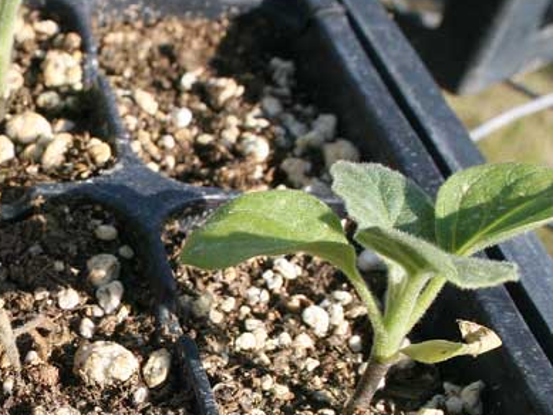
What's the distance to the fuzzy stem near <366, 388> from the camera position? 25.2 centimetres
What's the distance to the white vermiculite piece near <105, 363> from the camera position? 25.2 centimetres
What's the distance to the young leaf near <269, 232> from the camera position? 23.4 centimetres
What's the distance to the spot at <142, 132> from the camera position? 30.4 centimetres
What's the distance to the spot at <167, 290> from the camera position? 26.4 centimetres
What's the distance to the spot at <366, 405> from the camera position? 25.5 centimetres
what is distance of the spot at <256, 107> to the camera 31.9 centimetres
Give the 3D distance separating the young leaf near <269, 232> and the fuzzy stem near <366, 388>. 3.3 centimetres
